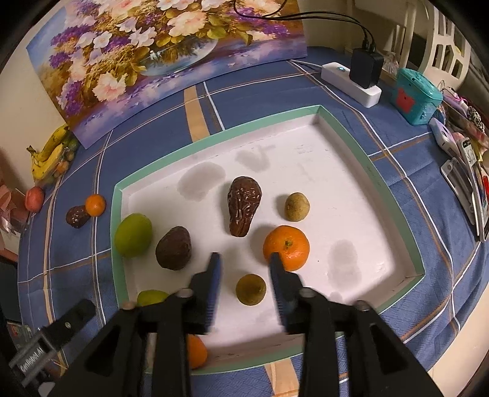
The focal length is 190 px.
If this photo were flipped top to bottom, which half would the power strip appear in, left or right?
right
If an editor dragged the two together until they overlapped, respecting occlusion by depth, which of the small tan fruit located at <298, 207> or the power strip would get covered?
the power strip
